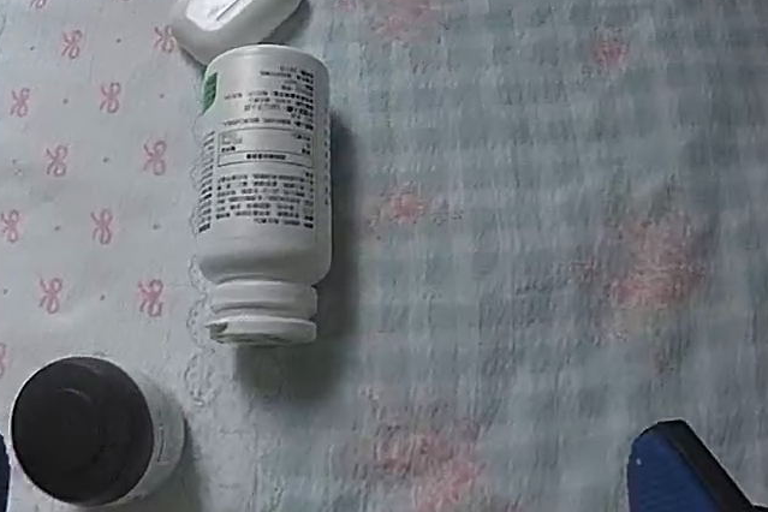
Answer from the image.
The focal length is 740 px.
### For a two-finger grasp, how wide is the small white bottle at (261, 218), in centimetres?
4.7 cm.

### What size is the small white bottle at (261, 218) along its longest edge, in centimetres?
10.7 cm.

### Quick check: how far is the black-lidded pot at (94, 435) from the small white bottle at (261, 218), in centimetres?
9.3 cm.

